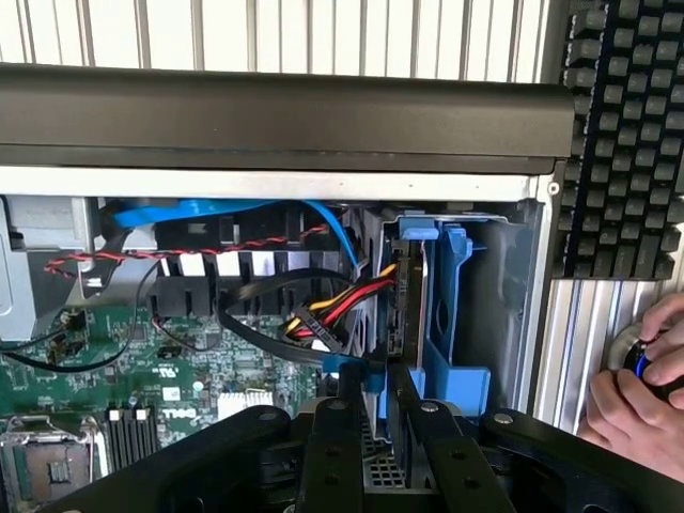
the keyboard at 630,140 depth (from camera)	0.316 m.
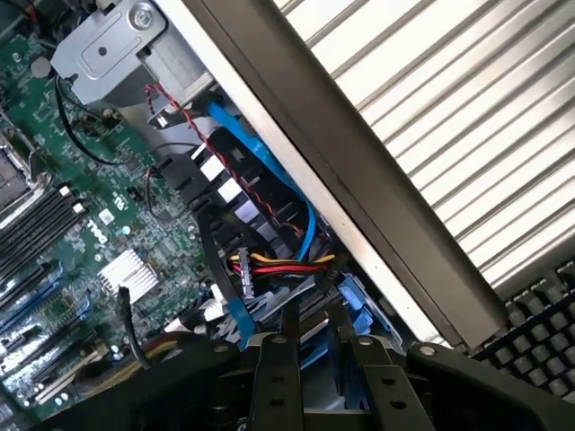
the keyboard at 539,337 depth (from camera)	0.321 m.
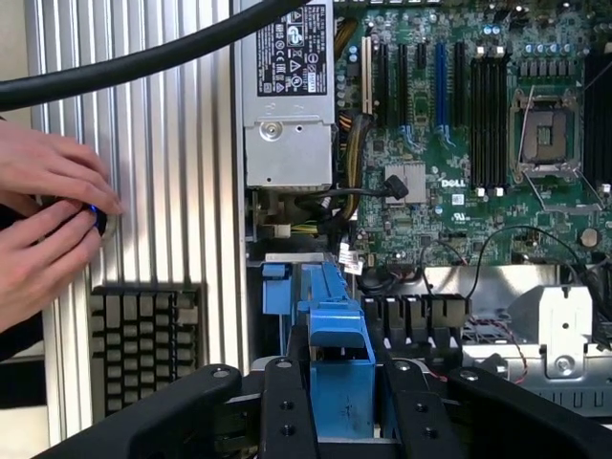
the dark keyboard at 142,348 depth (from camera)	0.422 m.
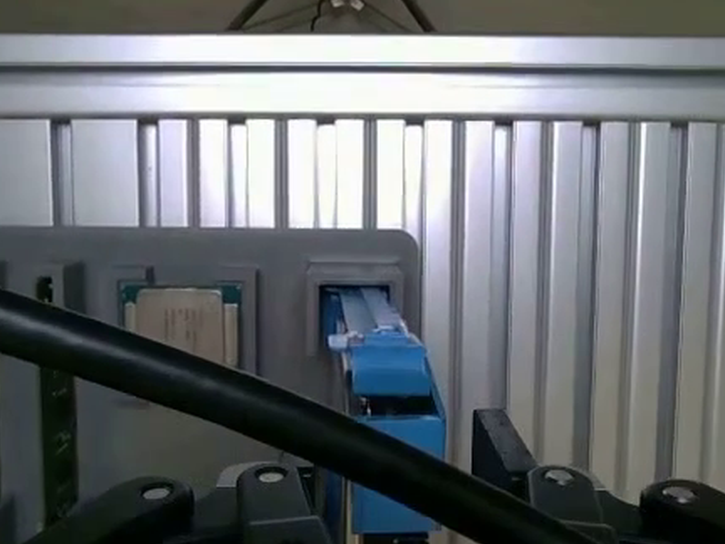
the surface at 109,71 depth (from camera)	0.291 m.
